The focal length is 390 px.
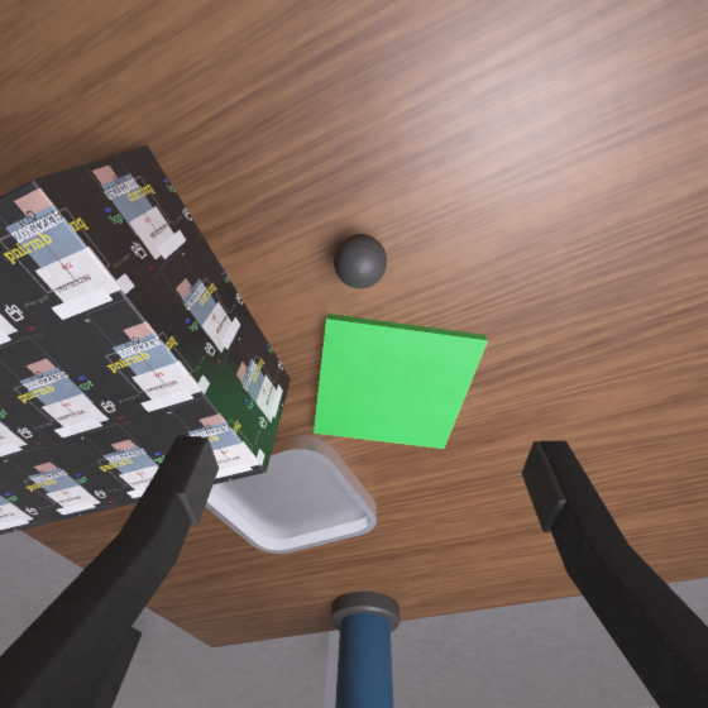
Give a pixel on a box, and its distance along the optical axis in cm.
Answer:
(119, 344), 17.2 cm

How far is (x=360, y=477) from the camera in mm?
356

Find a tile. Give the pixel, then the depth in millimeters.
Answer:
[393,379], 279 millimeters

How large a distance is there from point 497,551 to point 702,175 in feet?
1.249

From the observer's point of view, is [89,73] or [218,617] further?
[218,617]

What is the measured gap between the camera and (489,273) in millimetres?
238

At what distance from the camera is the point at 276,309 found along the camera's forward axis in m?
0.257

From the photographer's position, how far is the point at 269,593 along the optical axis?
19.66 inches

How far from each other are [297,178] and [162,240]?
0.077 m

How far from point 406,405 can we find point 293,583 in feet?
1.082

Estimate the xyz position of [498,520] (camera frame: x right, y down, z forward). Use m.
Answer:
(0.145, 0.167, 0.389)

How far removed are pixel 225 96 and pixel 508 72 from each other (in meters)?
0.135

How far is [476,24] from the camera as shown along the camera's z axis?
0.171 m

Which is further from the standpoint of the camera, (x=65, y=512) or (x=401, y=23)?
(x=65, y=512)

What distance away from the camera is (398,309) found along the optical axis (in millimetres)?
254

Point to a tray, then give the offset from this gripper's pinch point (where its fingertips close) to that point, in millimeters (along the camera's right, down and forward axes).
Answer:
(296, 500), offset (-60, 111, 258)

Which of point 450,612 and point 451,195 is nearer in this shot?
point 451,195

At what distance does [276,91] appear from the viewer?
18.8 centimetres

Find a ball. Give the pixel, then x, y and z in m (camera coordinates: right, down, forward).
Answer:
[360, 261], at (0.004, -0.049, 0.205)

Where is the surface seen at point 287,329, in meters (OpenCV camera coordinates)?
(-0.045, -0.017, 0.266)

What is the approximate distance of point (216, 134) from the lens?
199 mm
